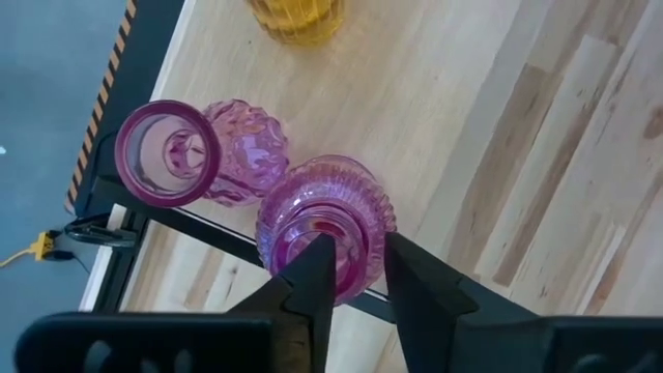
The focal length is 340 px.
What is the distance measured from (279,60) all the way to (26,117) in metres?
1.52

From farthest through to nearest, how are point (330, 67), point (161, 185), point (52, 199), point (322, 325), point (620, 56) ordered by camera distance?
point (52, 199), point (620, 56), point (330, 67), point (161, 185), point (322, 325)

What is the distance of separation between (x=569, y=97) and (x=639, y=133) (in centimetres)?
8.5

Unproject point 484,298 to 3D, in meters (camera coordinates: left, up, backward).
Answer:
(-0.029, -0.021, -0.064)

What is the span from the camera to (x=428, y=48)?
8.48 inches

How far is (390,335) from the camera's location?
0.38m

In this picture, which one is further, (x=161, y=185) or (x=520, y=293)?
(x=520, y=293)

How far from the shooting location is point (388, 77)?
0.22m

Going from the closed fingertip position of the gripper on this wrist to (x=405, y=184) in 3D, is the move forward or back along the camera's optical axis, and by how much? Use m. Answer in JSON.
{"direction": "forward", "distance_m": 0.114}

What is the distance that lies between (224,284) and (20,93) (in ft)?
4.66

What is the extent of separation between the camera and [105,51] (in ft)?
3.96

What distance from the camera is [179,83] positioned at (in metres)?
0.23

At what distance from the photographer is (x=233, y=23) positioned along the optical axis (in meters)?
0.22

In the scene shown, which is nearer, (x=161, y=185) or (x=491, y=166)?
(x=161, y=185)

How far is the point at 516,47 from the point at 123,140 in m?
0.38

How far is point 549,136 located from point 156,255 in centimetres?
45.7

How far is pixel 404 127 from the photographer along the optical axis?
0.22 metres

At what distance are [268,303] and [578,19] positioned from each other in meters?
0.44

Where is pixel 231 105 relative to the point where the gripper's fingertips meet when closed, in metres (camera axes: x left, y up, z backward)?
(0.062, 0.061, -0.059)

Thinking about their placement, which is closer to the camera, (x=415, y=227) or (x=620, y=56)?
(x=415, y=227)

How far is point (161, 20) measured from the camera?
1153 mm

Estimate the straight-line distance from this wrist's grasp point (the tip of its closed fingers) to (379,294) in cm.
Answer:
12.3

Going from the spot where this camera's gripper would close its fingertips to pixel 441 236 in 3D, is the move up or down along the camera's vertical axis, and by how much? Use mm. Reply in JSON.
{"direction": "down", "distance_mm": 34}

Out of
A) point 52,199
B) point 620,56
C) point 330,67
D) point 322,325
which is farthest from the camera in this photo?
point 52,199

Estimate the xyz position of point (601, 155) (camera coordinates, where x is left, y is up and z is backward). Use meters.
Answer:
(-0.290, 0.036, -0.359)

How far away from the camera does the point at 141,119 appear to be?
114mm

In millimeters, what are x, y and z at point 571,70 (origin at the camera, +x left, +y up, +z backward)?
(-253, 126, -353)
